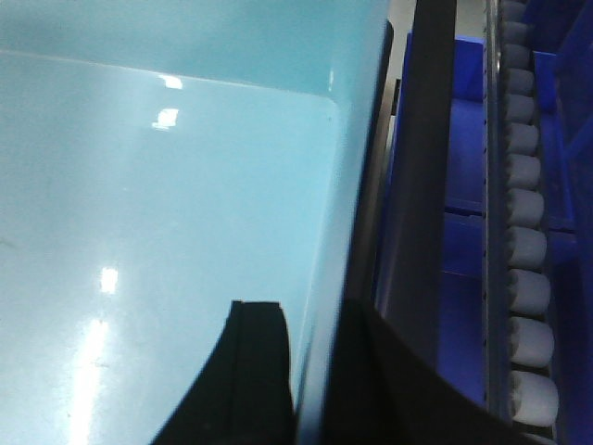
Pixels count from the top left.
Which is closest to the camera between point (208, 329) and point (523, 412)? Point (208, 329)
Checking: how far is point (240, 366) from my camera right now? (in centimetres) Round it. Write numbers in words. Eight centimetres
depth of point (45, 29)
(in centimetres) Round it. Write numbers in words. Twenty-two centimetres
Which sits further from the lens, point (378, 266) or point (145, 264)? Point (378, 266)
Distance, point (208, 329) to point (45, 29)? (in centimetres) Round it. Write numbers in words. Sixteen centimetres
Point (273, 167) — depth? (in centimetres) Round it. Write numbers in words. Twenty-two centimetres
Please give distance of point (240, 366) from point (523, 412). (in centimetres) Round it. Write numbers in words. Twenty-seven centimetres
